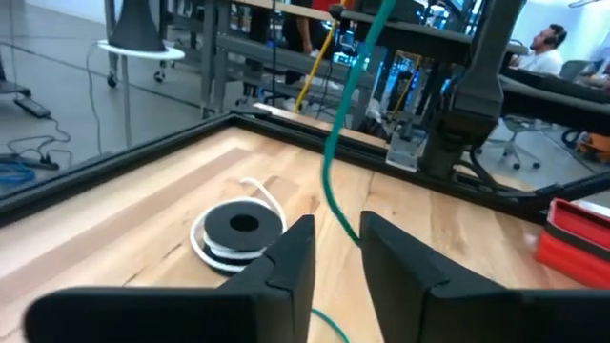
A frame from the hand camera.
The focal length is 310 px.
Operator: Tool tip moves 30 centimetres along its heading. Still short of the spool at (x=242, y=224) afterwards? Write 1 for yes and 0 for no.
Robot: 0
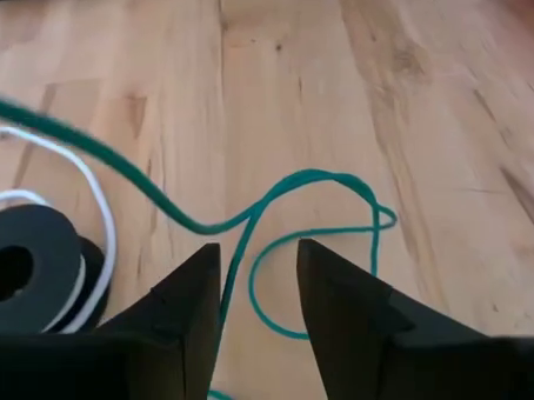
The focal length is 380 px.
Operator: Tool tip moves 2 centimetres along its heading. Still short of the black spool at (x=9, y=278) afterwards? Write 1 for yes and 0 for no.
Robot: 1
